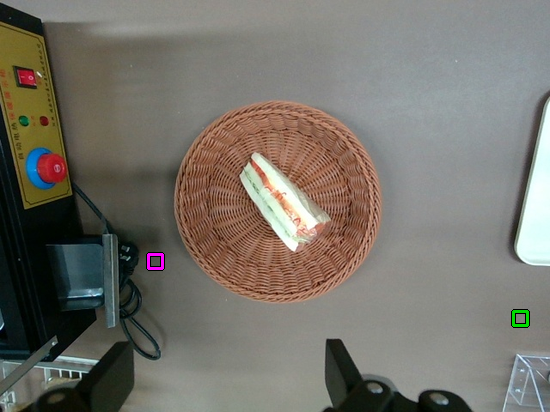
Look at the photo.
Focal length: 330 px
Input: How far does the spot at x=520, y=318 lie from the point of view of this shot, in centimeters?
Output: Approx. 54.1 cm.
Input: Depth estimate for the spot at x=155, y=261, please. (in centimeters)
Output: Approx. 56.5 cm.
